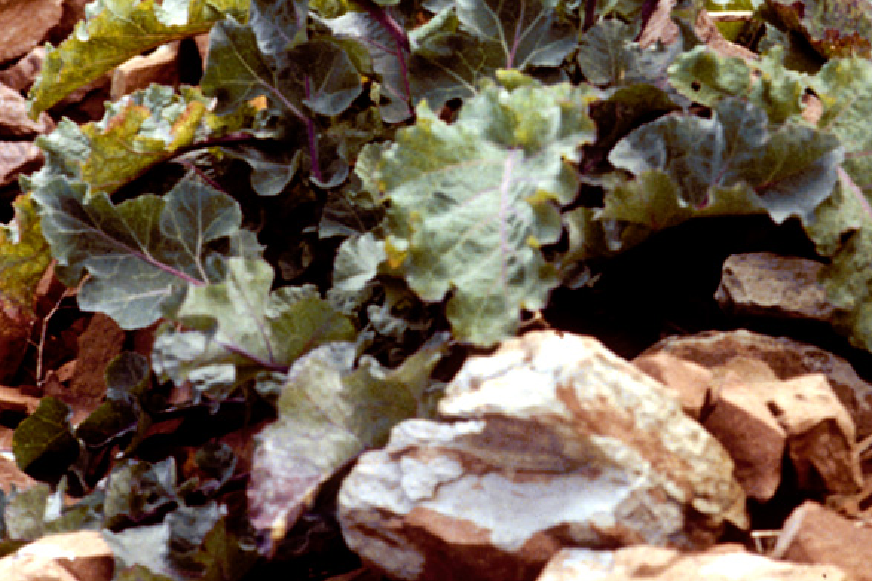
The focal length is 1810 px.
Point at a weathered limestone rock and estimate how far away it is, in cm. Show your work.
Location: (538, 470)
Endpoints: (339, 505), (713, 440)
Size in the image = √((713 − 339)² + (505 − 440)²) = 380 px
Physical size ≈ 19.2 cm
Distance = focal length × physical size ÷ size in the image = 1810 × 19.2 ÷ 380 = 91.5 cm
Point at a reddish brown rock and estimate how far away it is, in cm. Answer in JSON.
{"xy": [794, 363], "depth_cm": 104.4}
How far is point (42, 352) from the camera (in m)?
1.318
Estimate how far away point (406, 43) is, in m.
1.140
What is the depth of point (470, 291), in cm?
95.7
